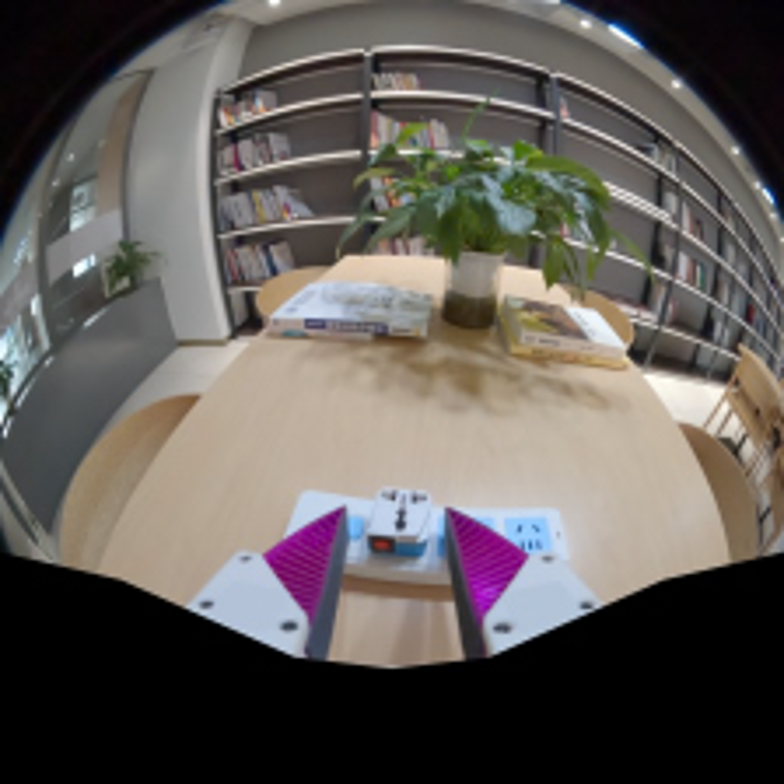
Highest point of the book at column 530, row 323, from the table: 4.1 cm
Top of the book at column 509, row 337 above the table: 1.9 cm
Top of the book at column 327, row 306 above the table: 3.6 cm
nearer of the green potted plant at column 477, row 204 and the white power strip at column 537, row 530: The white power strip
